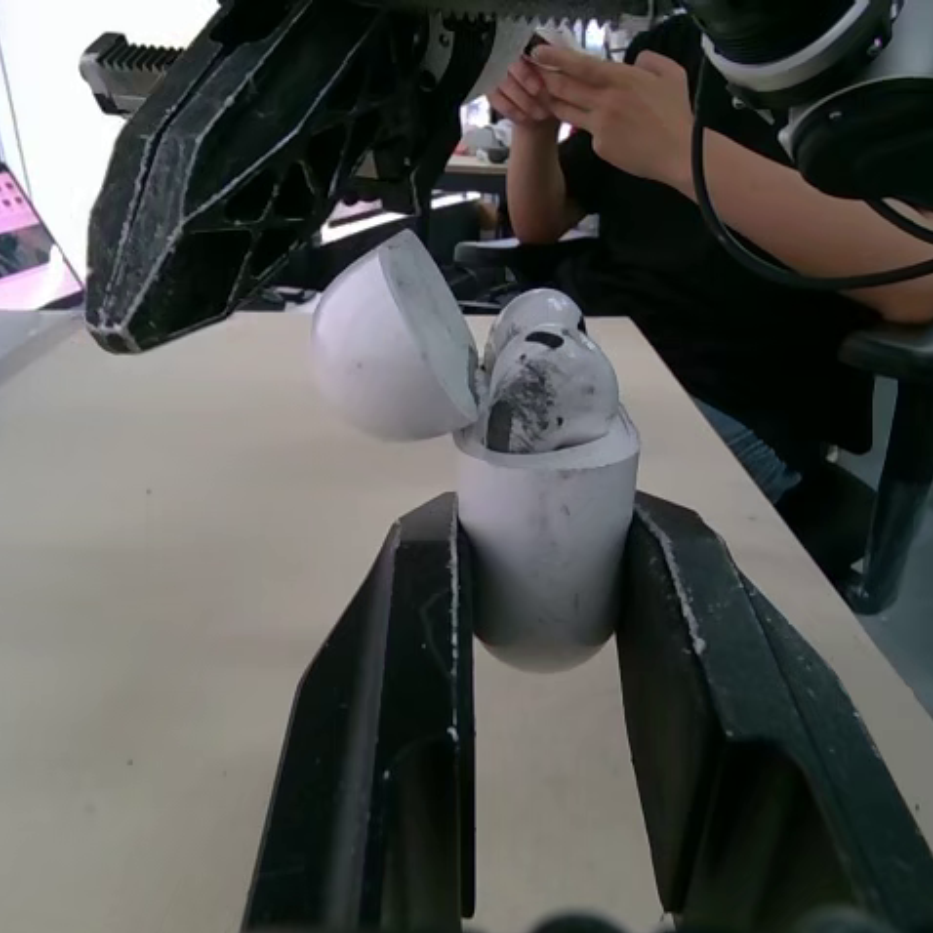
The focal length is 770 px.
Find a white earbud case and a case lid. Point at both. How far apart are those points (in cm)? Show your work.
White earbud case: pixel (543, 547), depth ≈ 7.8 cm
Case lid: pixel (397, 336), depth ≈ 7.2 cm
Offset across the image ≈ 2.5 cm
Depth offset = 7.8 − 7.2 = 0.6 cm
Total distance = √(offset across the image² + depth offset²) = √(2.5² + 0.6²) = 2.6 cm
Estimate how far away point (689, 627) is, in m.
0.067
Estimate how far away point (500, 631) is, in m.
0.084
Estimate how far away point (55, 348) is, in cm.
49.5
